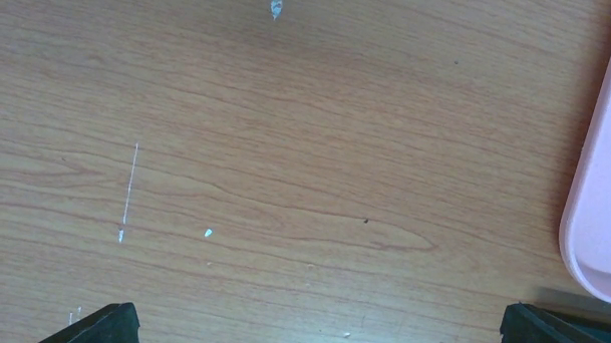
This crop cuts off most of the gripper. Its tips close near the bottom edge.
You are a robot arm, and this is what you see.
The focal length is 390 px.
Input: How far is the pink tray at x=600, y=230 laterally from where the fingertips are?
A. right 13.9 centimeters
B. left 13.9 centimeters
Output: A.
Input: how far do the fingers have to go forward to get to the pink tray at x=600, y=230
A. 2.8 centimeters
B. 6.3 centimeters
C. 4.2 centimeters
D. 9.4 centimeters
Output: D.
